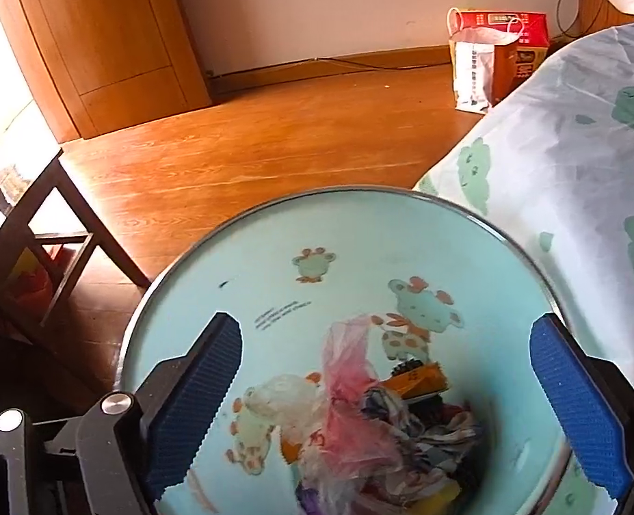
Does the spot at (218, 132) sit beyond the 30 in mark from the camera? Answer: yes
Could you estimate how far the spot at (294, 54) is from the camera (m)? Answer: 1.609 m
